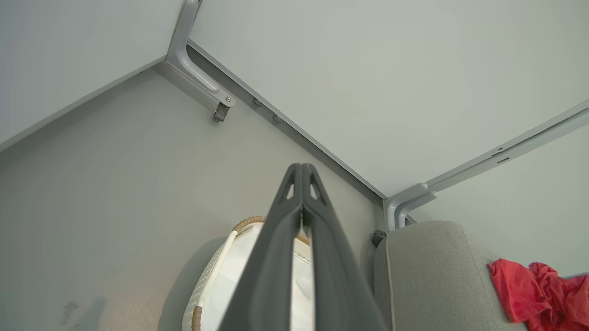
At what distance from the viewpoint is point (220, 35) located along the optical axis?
2.088 feet

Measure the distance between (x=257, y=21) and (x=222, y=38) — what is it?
0.401 ft

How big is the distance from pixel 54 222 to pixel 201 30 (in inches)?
22.50

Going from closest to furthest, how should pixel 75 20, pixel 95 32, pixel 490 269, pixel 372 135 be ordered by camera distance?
pixel 75 20, pixel 95 32, pixel 490 269, pixel 372 135

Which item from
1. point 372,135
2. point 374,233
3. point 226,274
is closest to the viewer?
point 226,274

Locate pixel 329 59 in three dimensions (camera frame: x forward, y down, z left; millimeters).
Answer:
(623, -276, -98)

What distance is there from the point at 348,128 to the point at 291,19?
1.197 feet

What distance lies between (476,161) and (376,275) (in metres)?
0.510

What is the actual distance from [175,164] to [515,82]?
894mm

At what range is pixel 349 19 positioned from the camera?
21.70 inches

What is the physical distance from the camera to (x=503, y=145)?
0.688 meters

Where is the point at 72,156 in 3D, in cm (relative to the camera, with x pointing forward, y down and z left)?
(41.2, -0.2, 42.6)

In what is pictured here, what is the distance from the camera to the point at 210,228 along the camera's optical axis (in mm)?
508

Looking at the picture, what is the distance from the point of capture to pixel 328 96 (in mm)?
695

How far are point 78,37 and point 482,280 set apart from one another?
0.871 metres

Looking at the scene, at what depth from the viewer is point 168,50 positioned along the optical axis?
55.6 cm

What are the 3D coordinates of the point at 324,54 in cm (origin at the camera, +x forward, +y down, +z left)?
(61.7, -28.8, -8.3)

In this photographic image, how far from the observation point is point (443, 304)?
48.0 cm

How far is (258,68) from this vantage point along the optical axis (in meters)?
0.679

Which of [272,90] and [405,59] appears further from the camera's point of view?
[272,90]

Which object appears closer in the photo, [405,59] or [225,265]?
[225,265]

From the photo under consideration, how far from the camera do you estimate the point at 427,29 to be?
0.531m
